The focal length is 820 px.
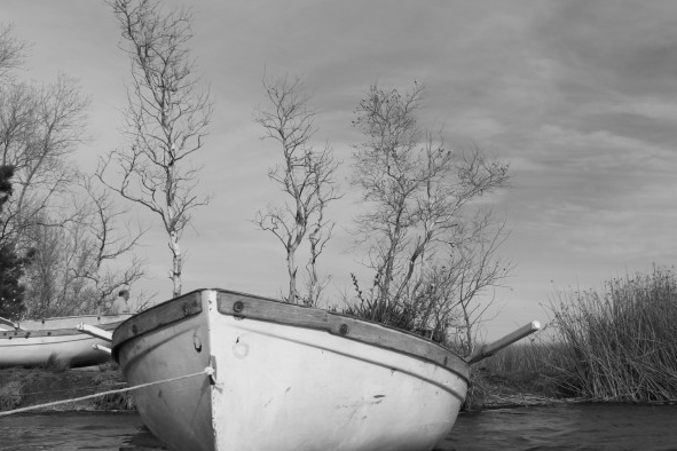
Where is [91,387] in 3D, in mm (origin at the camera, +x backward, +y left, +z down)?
(-14270, 4325, 2841)

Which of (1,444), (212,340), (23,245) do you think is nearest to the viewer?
(212,340)

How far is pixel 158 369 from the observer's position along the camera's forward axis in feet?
20.0

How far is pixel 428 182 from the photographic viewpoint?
86.5 ft

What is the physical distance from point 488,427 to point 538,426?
70 centimetres

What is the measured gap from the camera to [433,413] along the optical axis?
7.40m

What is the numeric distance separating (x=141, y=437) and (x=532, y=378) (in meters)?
9.83

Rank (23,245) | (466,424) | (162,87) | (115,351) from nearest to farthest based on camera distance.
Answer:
(115,351), (466,424), (162,87), (23,245)

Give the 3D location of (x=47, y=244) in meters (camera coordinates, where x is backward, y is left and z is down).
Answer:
(-34.76, 12.24, 0.82)

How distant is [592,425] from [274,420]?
270 inches

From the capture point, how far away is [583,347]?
15489 mm

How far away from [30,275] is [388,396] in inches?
1197

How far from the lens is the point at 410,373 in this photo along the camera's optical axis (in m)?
6.77

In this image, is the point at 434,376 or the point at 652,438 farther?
the point at 652,438

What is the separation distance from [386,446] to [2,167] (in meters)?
16.9

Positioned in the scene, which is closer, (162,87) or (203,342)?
(203,342)

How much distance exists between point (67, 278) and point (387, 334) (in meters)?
30.5

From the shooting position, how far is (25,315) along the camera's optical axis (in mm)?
23562

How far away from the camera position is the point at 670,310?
47.6 ft

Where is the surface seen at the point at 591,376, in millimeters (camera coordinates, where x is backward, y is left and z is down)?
(-15375, -4864, 2891)

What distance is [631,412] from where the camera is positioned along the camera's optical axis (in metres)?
12.8

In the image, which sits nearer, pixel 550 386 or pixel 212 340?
pixel 212 340

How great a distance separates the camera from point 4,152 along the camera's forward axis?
28635mm
